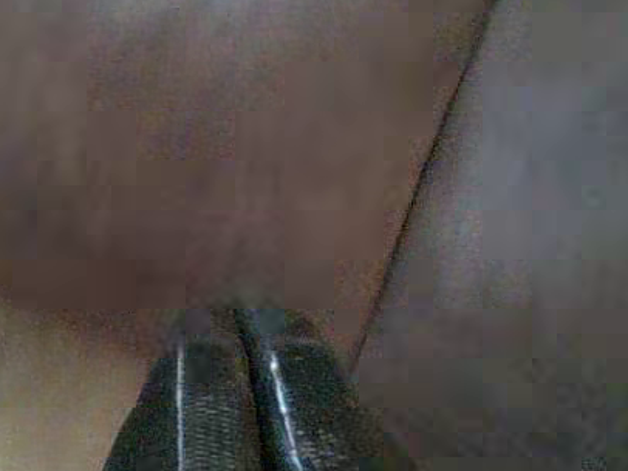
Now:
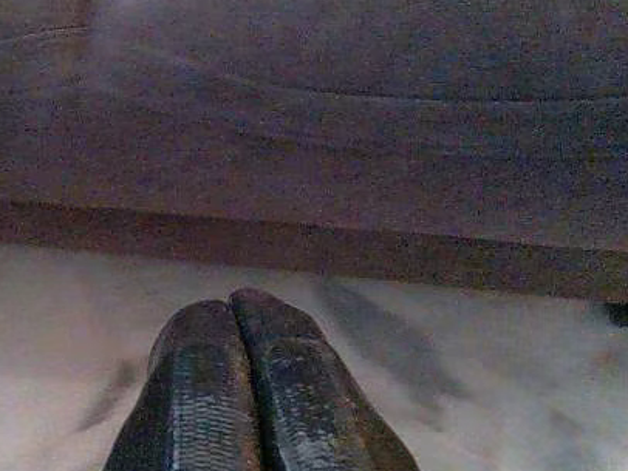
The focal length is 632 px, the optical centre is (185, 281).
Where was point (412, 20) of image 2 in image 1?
out of view
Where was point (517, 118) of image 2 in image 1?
out of view
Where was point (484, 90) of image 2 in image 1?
out of view
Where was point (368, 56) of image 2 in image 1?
out of view
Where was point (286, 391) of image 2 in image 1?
on the gripper
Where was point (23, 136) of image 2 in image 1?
hidden
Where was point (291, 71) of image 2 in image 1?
out of view
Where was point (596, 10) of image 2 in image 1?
out of view
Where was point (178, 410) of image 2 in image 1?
on the gripper
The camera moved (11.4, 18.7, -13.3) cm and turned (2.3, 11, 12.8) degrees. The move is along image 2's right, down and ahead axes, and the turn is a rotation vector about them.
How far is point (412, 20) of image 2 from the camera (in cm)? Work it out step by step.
Same point in image 1: out of view, so can't triangulate
Depth by eye ~ 40.0 cm
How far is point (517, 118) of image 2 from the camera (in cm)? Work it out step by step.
Same point in image 1: out of view, so can't triangulate
Depth by eye ~ 40.2 cm
